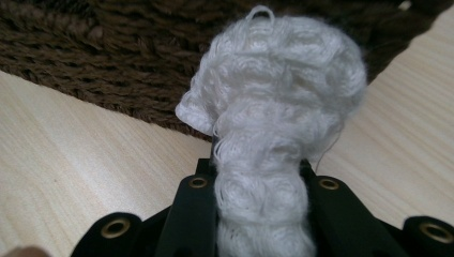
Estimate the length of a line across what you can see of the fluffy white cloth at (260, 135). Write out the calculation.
Real size ≈ 5.5 cm
Opposite edges: (176, 110), (322, 154)
Size in pixels = sqrt((322 - 176)^2 + (154 - 110)^2) = 152 px
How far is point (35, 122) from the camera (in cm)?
14.8
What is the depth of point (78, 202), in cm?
12.9
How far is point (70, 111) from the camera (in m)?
0.152
